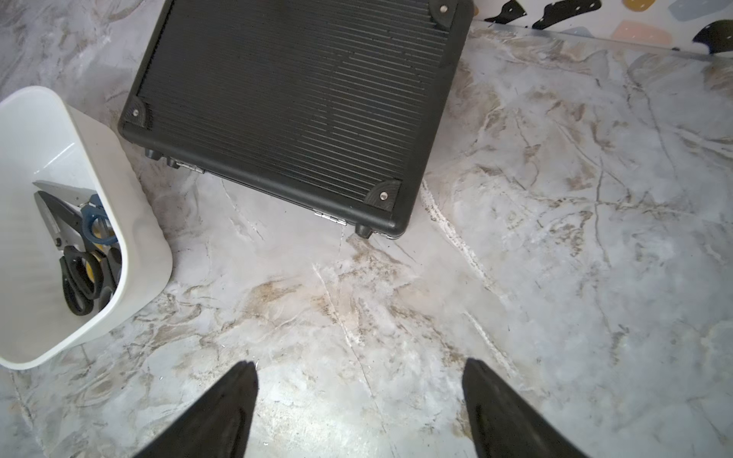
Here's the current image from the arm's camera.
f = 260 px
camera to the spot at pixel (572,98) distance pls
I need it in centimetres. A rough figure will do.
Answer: approximately 26 cm
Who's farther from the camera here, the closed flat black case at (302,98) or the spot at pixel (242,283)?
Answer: the spot at pixel (242,283)
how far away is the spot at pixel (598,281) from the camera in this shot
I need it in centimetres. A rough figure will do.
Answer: approximately 24 cm
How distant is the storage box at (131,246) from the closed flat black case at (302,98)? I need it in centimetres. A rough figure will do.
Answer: approximately 20 cm
